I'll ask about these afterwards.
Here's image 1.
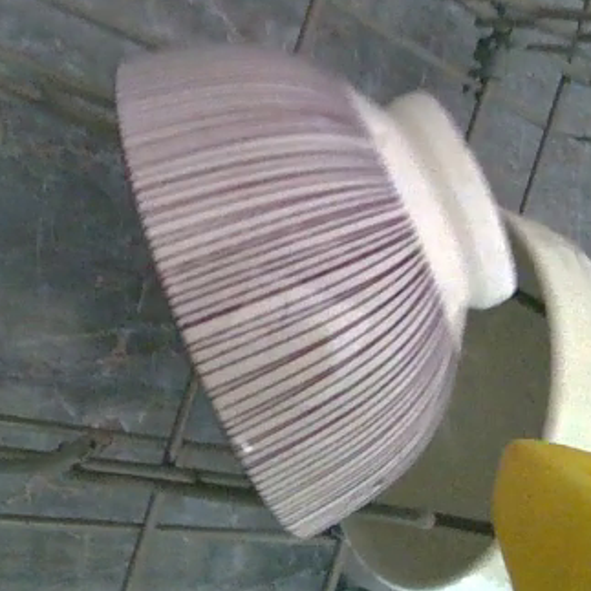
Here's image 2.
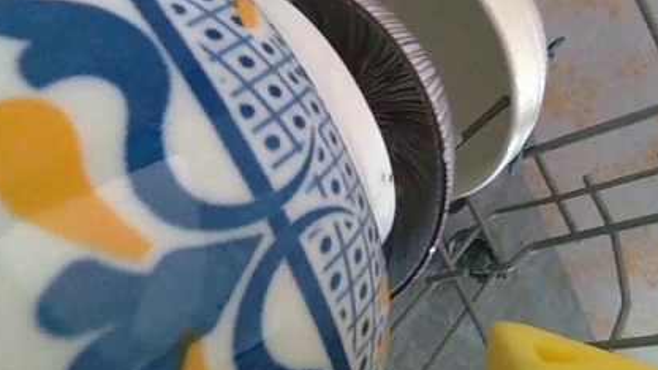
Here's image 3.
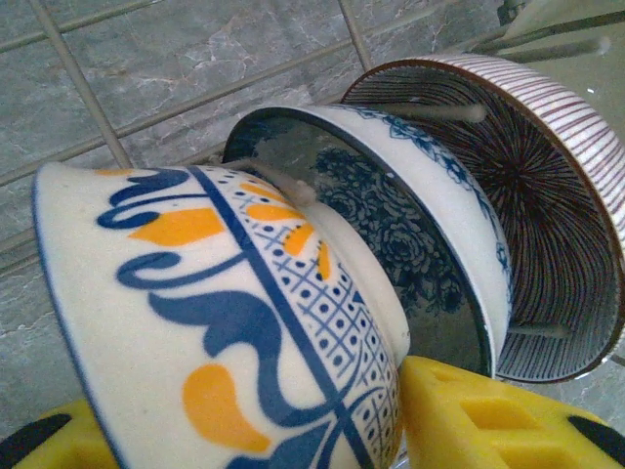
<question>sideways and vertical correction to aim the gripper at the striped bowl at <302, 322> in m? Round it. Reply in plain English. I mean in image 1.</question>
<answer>Pointing the fingers straight at the striped bowl at <302, 322> calls for a shift of 0.02 metres right and 0.00 metres up.</answer>
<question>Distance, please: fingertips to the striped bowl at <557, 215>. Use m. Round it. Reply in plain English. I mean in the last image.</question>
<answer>Distance from the claw tips to the striped bowl at <557, 215> is estimated at 0.09 metres.</answer>
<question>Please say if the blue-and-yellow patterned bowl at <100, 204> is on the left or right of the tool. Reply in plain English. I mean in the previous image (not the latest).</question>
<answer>To line up with the blue-and-yellow patterned bowl at <100, 204>, the gripper must shift left.</answer>
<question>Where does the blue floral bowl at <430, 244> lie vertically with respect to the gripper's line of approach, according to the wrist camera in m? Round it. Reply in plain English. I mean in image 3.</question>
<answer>The gripper's vertical error to the blue floral bowl at <430, 244>, expressed in its own frame, is 0.03 metres up.</answer>
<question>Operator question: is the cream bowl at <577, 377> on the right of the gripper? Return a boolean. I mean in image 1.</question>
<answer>true</answer>
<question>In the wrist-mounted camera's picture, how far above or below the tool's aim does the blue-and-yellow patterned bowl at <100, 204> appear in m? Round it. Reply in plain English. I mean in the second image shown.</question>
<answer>To line the gripper up with the blue-and-yellow patterned bowl at <100, 204> in its own frame, it must move 0.04 metres up.</answer>
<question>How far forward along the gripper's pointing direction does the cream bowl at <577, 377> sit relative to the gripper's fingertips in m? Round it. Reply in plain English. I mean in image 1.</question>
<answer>The axial distance from the jaws to the cream bowl at <577, 377> is 0.07 metres.</answer>
